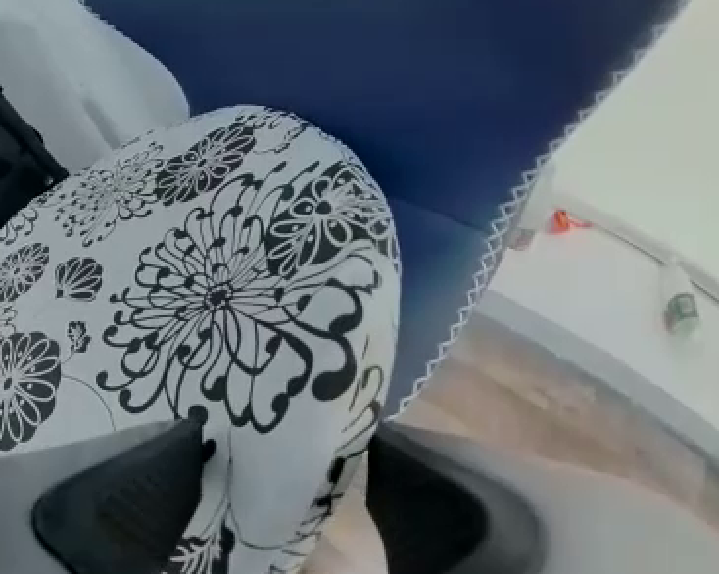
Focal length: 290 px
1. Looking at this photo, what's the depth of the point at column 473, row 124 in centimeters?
13.6
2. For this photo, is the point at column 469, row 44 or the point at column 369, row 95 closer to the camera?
point at column 469, row 44
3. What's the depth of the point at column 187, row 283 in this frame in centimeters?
13.9
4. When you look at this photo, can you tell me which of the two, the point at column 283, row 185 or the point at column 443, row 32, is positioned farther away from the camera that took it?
point at column 283, row 185
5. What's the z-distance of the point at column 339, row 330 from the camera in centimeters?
11.2
